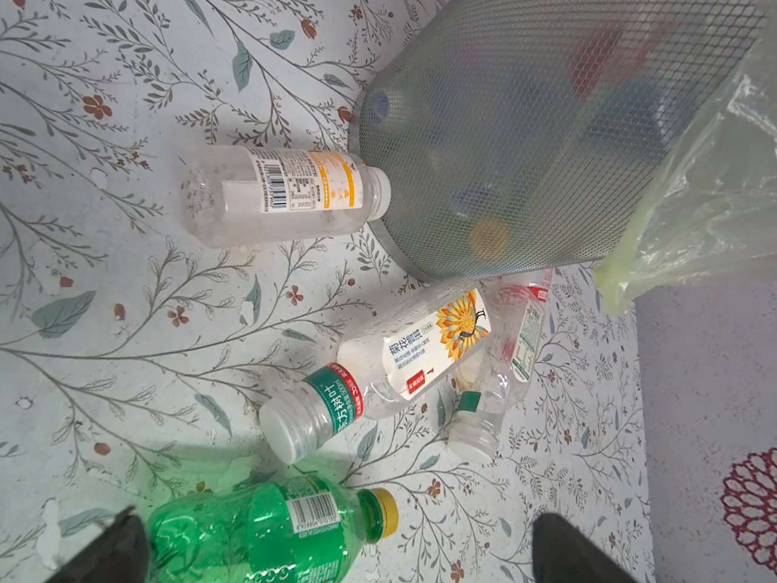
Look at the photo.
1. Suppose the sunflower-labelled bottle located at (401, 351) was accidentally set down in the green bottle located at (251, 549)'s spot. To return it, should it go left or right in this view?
Right
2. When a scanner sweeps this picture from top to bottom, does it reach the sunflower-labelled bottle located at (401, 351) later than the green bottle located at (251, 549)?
No
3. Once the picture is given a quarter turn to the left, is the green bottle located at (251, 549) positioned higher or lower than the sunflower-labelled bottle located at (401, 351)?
Lower
